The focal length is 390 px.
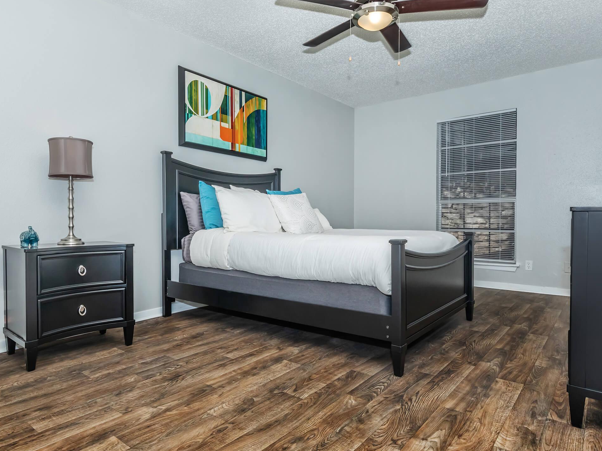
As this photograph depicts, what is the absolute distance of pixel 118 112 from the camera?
121 inches

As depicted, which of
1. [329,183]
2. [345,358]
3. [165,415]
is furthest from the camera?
[329,183]

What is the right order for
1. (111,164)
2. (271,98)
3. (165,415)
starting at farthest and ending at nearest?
(271,98), (111,164), (165,415)

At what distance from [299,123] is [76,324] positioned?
3.32m

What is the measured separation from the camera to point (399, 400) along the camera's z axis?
179 cm

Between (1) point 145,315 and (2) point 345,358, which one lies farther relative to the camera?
(1) point 145,315

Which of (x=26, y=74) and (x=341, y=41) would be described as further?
(x=341, y=41)

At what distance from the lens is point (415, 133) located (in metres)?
5.25

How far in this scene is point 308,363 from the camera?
225 centimetres

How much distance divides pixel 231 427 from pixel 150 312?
1.99m

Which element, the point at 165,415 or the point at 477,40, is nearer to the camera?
the point at 165,415

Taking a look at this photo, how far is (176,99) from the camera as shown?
11.4 feet

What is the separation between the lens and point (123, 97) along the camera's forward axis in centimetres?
309

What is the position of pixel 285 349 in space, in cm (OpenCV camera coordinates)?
(-10, 78, 250)

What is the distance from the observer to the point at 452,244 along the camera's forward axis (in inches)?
118

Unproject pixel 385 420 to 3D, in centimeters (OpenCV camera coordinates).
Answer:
(35, 80, 162)

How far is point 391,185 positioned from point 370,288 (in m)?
3.51

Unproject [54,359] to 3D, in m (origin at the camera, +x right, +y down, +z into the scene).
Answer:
(-1.44, 0.78, 2.34)

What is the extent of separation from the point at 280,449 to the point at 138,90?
2.88 meters

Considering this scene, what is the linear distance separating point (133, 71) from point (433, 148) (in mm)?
3648

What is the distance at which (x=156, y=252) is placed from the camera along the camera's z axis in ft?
11.0

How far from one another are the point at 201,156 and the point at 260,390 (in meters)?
2.42

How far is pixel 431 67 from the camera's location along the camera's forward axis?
13.8 ft
